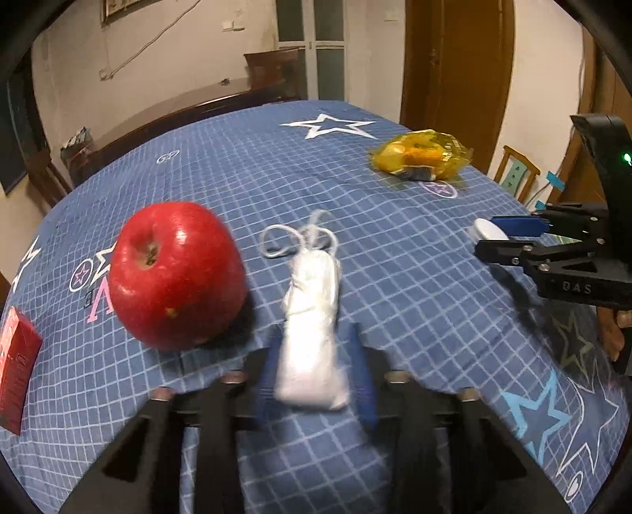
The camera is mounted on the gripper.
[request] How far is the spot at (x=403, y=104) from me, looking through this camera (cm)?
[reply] About 144.7cm.
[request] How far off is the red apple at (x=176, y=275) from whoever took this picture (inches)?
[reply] About 3.2in.
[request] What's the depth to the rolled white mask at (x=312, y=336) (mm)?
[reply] About 104mm.
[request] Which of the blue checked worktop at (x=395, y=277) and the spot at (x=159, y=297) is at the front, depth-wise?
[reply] The spot at (x=159, y=297).
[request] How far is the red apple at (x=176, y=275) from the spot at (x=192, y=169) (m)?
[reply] About 0.241m.
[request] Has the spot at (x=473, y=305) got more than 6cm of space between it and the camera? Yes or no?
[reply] Yes.
